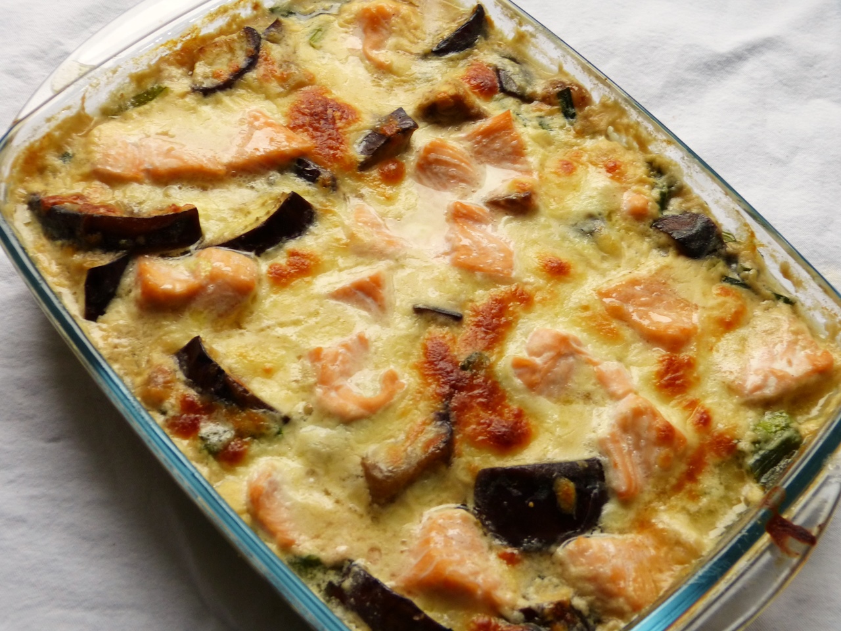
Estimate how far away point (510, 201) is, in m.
0.49
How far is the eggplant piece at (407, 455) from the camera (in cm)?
44.4
